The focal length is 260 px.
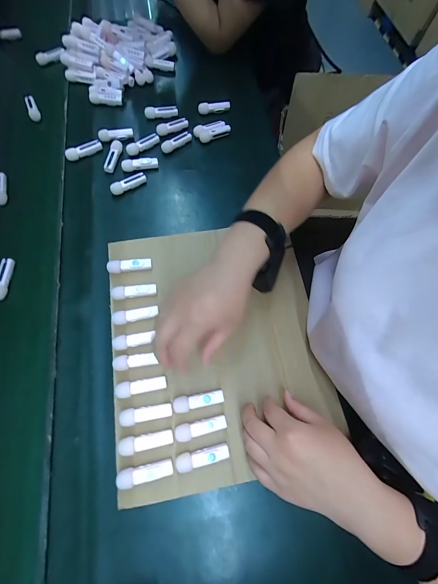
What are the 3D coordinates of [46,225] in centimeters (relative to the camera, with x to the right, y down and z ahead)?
(-29.7, -11.5, 44.0)

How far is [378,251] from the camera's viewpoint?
0.246 m

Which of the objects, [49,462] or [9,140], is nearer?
[49,462]

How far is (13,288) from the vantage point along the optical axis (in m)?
0.394

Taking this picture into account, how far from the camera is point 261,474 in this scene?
29.3cm

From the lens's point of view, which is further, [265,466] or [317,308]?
[317,308]

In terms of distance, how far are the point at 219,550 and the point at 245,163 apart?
0.595 meters

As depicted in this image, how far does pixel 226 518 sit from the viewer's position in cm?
32.3

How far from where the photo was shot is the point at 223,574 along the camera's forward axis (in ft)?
1.006

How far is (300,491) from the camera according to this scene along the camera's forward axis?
0.267 m

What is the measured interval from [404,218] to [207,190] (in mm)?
339

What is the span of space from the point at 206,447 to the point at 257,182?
17.86 inches

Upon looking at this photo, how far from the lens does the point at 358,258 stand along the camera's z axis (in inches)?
10.62

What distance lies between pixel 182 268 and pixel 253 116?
877 mm

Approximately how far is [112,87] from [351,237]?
0.553 m

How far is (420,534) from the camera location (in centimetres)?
24.3

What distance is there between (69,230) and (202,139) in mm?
302

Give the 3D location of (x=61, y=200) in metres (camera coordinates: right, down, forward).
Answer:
(-0.280, -0.164, 0.454)

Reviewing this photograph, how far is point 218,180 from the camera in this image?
0.494 m

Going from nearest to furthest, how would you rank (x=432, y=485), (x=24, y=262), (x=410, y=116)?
(x=410, y=116), (x=432, y=485), (x=24, y=262)

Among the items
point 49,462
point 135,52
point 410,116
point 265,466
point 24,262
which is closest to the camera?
point 410,116

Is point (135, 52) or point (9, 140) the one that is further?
point (135, 52)

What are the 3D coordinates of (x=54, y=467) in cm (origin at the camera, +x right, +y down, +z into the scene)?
(-20.3, 21.5, 32.5)
